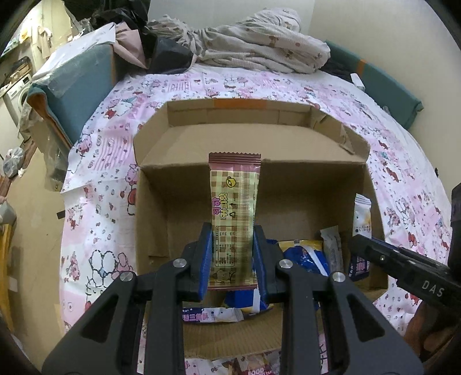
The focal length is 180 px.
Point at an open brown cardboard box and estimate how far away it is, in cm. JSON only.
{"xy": [156, 219], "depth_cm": 18.6}
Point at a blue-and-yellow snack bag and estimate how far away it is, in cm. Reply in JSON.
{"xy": [302, 254], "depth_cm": 20.8}
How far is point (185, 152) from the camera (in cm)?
18.1
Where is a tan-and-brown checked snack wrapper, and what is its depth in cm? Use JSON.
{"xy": [233, 222], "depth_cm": 11.4}
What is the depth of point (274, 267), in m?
0.08
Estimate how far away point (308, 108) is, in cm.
31.8
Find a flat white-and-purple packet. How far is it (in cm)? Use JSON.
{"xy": [212, 314], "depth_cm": 17.1}
